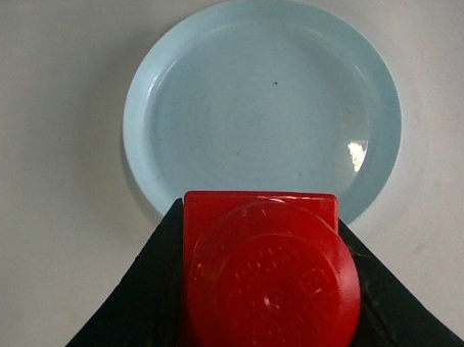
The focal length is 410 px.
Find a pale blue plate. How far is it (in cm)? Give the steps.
Location: (261, 108)
Opposite edges: (124, 103), (401, 114)
Size in the image = √((401 − 124)² + (114 − 103)²) = 277 px
True size ≈ 18.7 cm
Distance = focal length × true size ÷ size in the image = 410 × 18.7 ÷ 277 = 27.7 cm
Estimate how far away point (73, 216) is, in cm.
27.6
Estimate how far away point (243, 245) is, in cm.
6.4
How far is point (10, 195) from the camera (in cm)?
28.9
